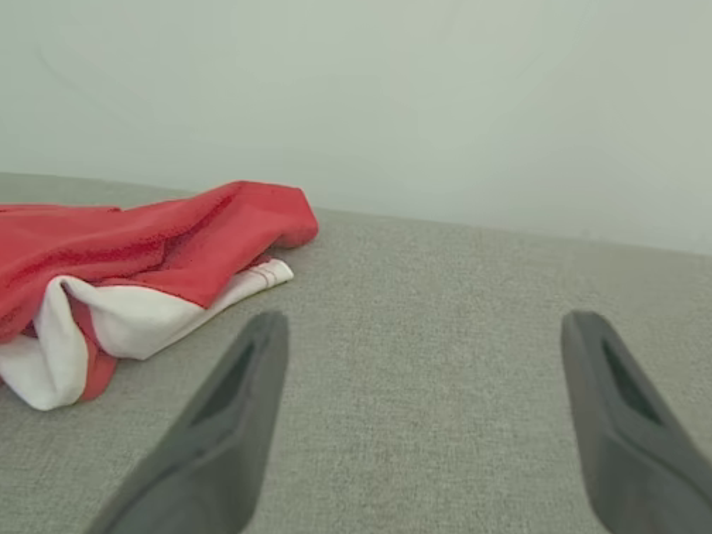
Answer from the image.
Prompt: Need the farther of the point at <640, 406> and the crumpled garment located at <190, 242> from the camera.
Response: the crumpled garment located at <190, 242>

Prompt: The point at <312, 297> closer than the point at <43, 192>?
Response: yes

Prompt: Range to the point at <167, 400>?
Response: about 26.0 centimetres

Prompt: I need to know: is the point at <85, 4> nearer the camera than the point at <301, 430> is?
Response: no

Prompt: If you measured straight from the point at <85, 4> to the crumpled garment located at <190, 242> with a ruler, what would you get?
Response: about 28.3 centimetres

